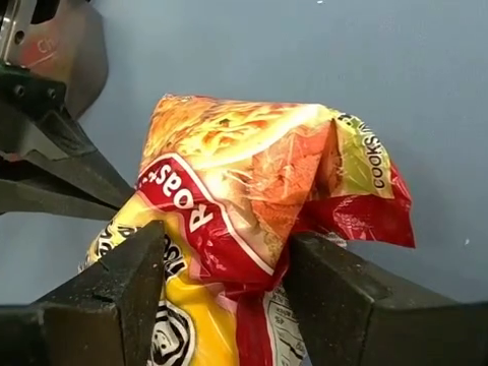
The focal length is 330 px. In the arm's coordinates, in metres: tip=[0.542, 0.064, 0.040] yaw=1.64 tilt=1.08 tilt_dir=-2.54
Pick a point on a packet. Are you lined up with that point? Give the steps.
Packet: at (263, 171)
Spot straight below the gripper: (228, 236)
Offset right in the image ~ 0.025 m
Offset up in the image ~ 0.009 m
Image right, in the arm's axes = (cos(yaw), sin(yaw)) = (cos(1.64), sin(1.64)) = (-0.069, 0.998)
Image up, in the arm's axes = (-sin(yaw), cos(yaw)) = (-0.998, -0.069)
Move = offset right * image right + offset up * image up = 0.025 * (-0.069, 0.998) + 0.009 * (-0.998, -0.069) = (-0.011, 0.024) m
Target = tip + move = (0.542, 0.064) + (-0.011, 0.024) = (0.531, 0.088) m
Distance to move = sqrt((-0.011)**2 + 0.024**2) = 0.026 m
Lined up (within 0.02 m)? 0.026 >= 0.02, so no
